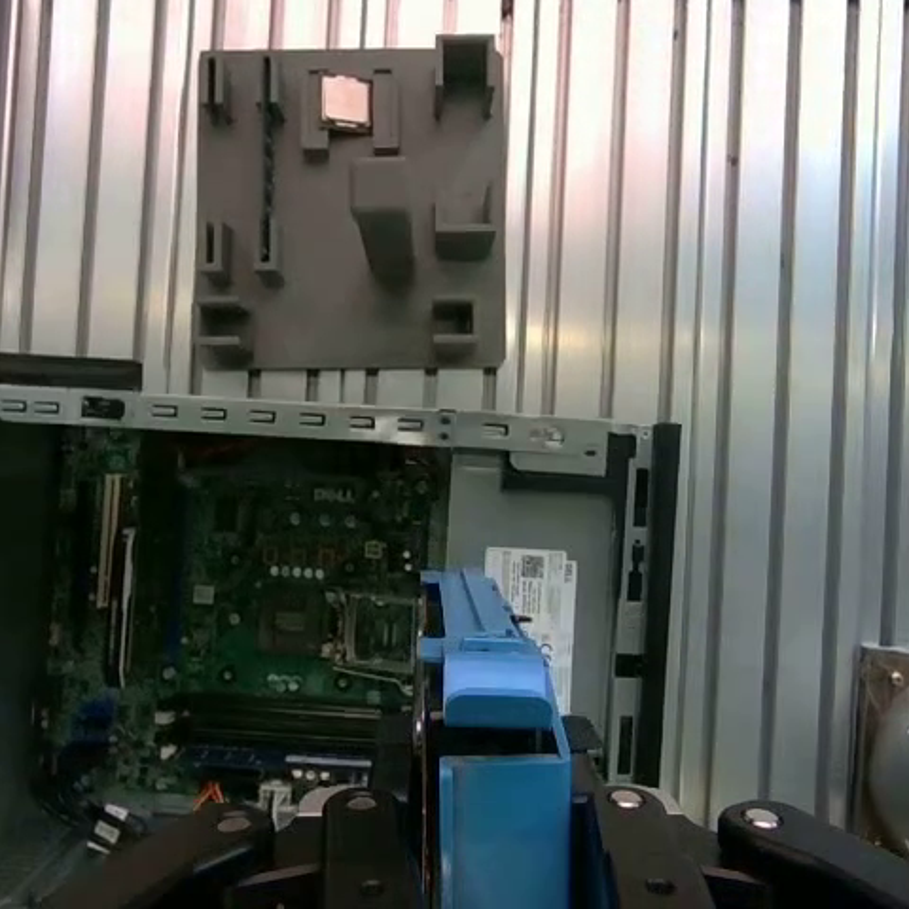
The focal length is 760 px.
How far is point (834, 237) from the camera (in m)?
0.52
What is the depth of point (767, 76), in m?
0.52
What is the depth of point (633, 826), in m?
0.10
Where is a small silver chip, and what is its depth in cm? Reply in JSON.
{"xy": [345, 93], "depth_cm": 49.8}
